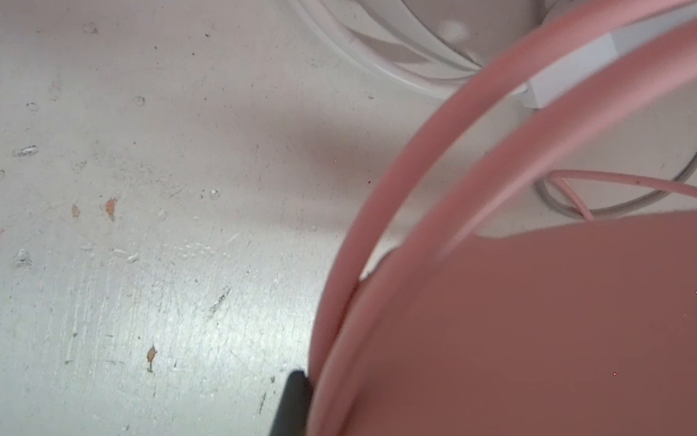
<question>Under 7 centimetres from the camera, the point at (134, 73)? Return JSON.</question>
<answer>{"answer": false}</answer>
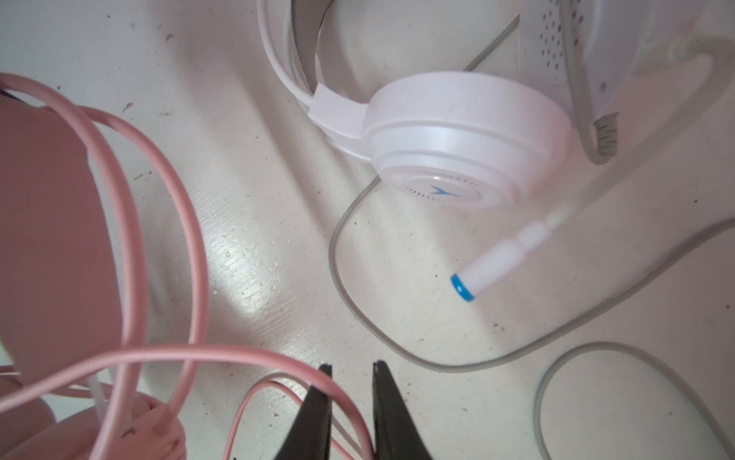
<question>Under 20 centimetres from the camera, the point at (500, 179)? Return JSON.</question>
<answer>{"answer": true}</answer>
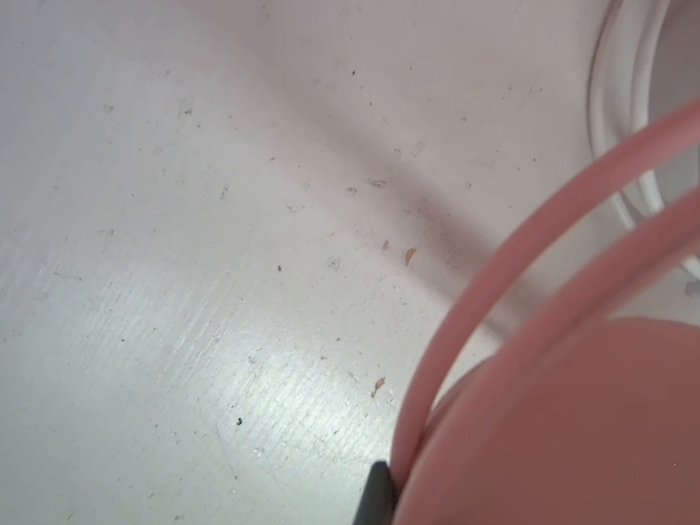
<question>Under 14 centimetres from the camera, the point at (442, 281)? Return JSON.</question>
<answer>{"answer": false}</answer>
